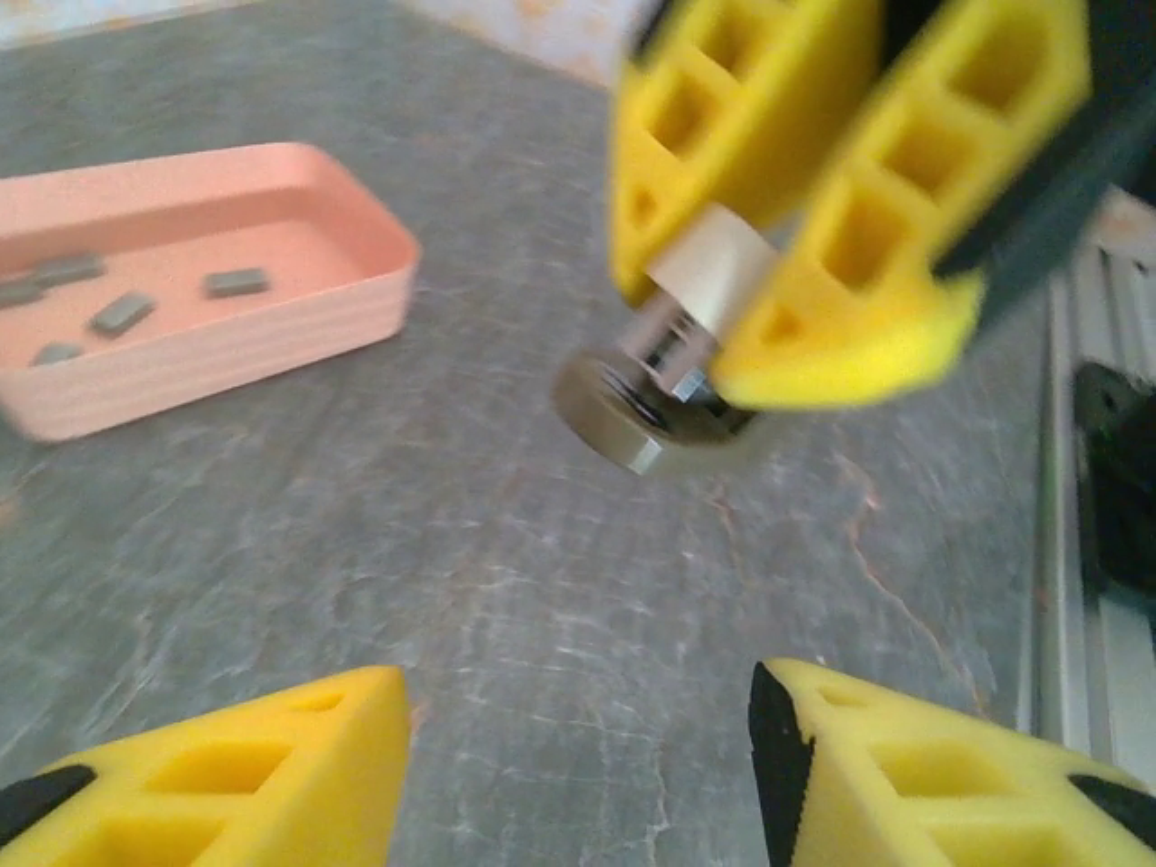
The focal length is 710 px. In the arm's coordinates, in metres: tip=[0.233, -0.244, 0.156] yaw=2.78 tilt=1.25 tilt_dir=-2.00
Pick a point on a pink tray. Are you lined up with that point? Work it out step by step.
Pink tray: pixel (273, 344)
Where the gripper would land if it went straight down: below the picture
Error right in the picture ≈ -0.110 m
Error up in the picture ≈ 0.200 m
Picture right, in the arm's axes = (cos(yaw), sin(yaw)) = (cos(2.78), sin(2.78)) = (-0.935, 0.354)
Picture up, in the arm's axes = (-sin(yaw), cos(yaw)) = (-0.354, -0.935)
Move = error right × picture right + error up × picture up = -0.110 × (-0.935, 0.354) + 0.200 × (-0.354, -0.935) = (0.032, -0.226) m
Target = tip + move = (0.233, -0.244) + (0.032, -0.226) = (0.265, -0.470) m
Distance to move = √(0.032² + (-0.226)²) = 0.228 m
Lined up (within 0.02 m)? 0.228 ≥ 0.02, so no
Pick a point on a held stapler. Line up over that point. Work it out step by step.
Held stapler: pixel (708, 277)
Where the gripper would land if it went straight down: below the picture
Error right in the picture ≈ 0.013 m
Error up in the picture ≈ 0.050 m
Picture right, in the arm's axes = (cos(yaw), sin(yaw)) = (cos(2.78), sin(2.78)) = (-0.935, 0.354)
Picture up, in the arm's axes = (-sin(yaw), cos(yaw)) = (-0.354, -0.935)
Move = error right × picture right + error up × picture up = 0.013 × (-0.935, 0.354) + 0.050 × (-0.354, -0.935) = (-0.030, -0.042) m
Target = tip + move = (0.233, -0.244) + (-0.030, -0.042) = (0.203, -0.286) m
Distance to move = √((-0.030)² + (-0.042)²) = 0.052 m
Lined up before moving (within 0.02 m)? 0.052 ≥ 0.02, so no
